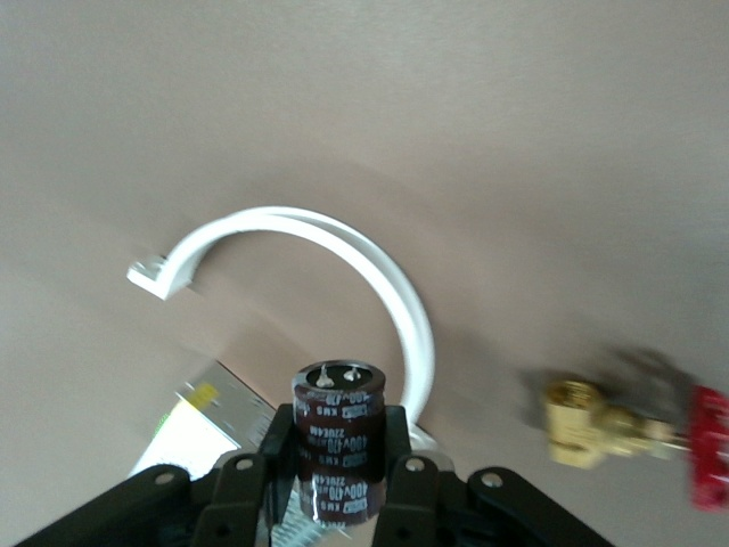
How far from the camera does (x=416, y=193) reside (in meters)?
0.213

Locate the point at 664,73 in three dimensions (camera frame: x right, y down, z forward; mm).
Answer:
(115, -80, 170)

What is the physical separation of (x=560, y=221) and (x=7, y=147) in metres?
0.328

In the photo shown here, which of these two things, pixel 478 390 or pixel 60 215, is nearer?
pixel 478 390

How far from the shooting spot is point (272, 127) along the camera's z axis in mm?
222

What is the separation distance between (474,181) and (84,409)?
1.113ft

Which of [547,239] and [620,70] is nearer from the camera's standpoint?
[620,70]

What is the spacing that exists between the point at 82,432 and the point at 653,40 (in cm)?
44.4

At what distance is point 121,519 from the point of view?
0.310ft

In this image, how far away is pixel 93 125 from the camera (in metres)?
0.252

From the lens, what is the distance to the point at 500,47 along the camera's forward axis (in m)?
0.183

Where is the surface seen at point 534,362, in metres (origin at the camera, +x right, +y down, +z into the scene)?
(0.085, 0.043, 0.225)

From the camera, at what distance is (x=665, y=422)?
0.705 ft

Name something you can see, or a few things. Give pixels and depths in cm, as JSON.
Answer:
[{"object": "capacitor", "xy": [341, 440], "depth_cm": 13.3}]

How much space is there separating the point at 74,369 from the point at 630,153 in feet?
1.255

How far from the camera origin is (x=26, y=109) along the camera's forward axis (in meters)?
0.262

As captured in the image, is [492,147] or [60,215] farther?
[60,215]

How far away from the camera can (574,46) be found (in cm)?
17.6
